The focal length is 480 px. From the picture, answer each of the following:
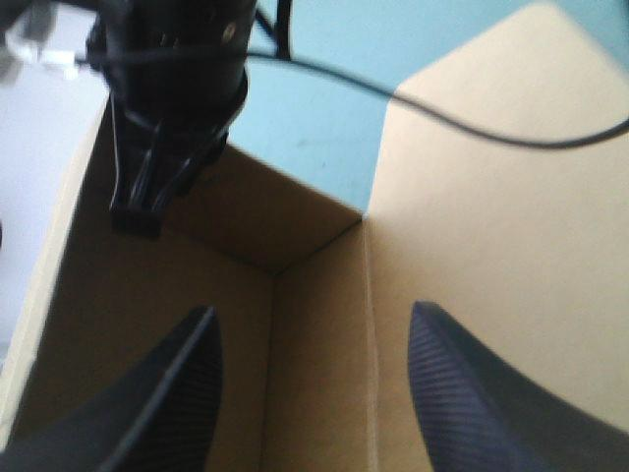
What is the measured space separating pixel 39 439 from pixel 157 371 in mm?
22

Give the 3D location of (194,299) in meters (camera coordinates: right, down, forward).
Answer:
(-0.077, 0.058, 0.321)

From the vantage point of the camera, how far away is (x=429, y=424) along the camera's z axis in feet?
0.34

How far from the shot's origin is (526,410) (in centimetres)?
7.3

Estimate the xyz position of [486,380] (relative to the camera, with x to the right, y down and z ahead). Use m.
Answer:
(0.029, 0.028, 0.082)

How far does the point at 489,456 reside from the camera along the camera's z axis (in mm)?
71

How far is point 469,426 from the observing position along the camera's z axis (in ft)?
0.26

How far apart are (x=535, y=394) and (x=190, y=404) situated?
0.06 m

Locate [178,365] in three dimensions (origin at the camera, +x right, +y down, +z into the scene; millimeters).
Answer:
(-24, 28, 88)

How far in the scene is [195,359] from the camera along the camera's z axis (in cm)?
9.6

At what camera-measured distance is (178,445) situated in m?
0.09

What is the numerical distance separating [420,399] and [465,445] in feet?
0.09

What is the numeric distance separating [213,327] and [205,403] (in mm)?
16

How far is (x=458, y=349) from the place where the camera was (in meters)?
0.09

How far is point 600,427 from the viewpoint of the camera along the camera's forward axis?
6.8 cm

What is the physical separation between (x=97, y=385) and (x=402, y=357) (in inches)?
6.50

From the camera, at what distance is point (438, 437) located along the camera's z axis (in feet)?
0.32

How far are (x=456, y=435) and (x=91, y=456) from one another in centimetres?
6.0
